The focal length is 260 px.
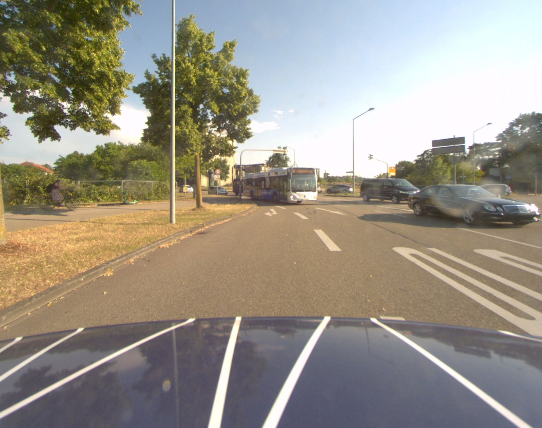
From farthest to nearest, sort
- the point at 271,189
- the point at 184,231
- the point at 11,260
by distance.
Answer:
1. the point at 271,189
2. the point at 184,231
3. the point at 11,260

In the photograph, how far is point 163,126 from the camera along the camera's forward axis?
1360 centimetres

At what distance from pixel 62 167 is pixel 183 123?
80119 millimetres

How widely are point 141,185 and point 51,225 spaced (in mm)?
15956

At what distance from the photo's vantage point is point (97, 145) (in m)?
49.9

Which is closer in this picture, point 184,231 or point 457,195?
point 184,231

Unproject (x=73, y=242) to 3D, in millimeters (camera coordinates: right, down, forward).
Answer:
(-5500, 799, 6764)

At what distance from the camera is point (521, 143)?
70765 mm

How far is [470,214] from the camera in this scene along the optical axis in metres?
10.5

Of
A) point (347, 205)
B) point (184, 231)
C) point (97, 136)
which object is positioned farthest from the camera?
point (347, 205)

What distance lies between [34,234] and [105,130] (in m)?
4.12

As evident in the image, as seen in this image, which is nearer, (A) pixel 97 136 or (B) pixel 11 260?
(B) pixel 11 260

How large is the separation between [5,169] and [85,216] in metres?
78.9

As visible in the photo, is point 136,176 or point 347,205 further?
point 136,176

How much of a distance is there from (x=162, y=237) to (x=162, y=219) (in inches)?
169

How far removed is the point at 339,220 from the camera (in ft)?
41.3

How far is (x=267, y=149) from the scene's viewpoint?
28696 millimetres

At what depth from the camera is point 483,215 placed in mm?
10173

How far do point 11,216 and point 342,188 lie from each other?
37045 mm

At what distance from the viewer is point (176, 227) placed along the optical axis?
9528 mm

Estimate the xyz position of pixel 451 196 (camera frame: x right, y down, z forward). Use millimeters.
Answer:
(7755, -858, 12527)

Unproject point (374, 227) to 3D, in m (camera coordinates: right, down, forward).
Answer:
(3.81, 0.46, 10.56)

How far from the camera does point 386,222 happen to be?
1171 cm
